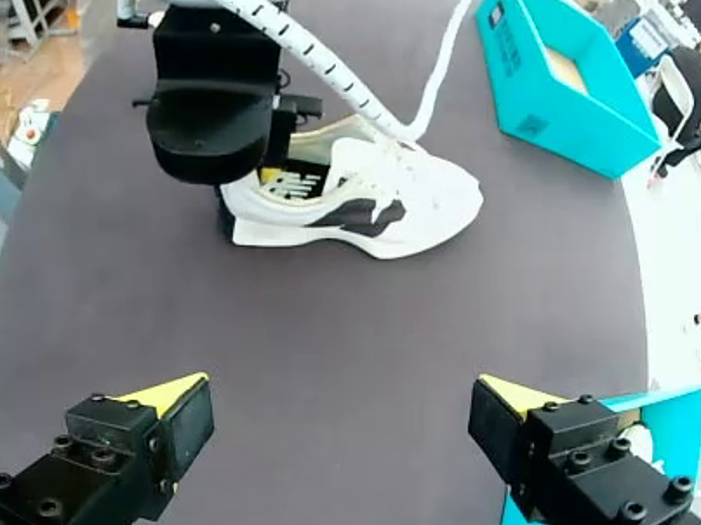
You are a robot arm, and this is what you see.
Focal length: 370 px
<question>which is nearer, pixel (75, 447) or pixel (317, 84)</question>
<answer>Pixel (75, 447)</answer>
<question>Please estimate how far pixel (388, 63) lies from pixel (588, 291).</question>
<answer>469 millimeters</answer>
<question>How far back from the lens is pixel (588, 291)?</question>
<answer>475 millimeters</answer>
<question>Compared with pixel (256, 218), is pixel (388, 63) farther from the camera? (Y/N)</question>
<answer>Y</answer>
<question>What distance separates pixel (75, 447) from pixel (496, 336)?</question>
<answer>429 millimeters</answer>
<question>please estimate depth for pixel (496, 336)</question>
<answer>412 millimeters</answer>
